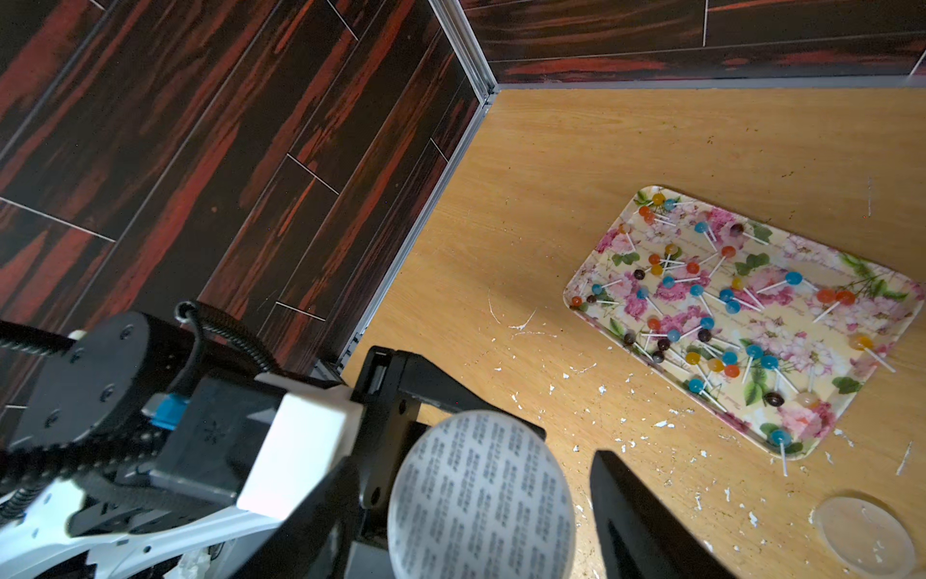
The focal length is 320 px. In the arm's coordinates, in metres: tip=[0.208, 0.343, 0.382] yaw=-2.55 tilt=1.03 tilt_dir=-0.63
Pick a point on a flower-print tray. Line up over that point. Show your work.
Flower-print tray: at (808, 344)
Where the gripper would land: (473, 471)
Error right in the picture ≈ 0.204 m
Error up in the picture ≈ 0.112 m
Picture right, in the arm's axes = (cos(yaw), sin(yaw)) = (cos(-2.55), sin(-2.55)) = (-0.830, -0.558)
Picture up, in the arm's axes = (-sin(yaw), cos(yaw)) = (0.558, -0.830)
Move = error right * picture right + error up * picture up = 0.204 * (-0.830, -0.558) + 0.112 * (0.558, -0.830) = (-0.107, -0.207) m
Goal = tip + move = (0.208, 0.343) + (-0.107, -0.207) = (0.101, 0.136) m
Distance to move = sqrt((-0.107)^2 + (-0.207)^2) = 0.233 m
Lined up to begin with (within 0.02 m)? 0.233 >= 0.02, so no
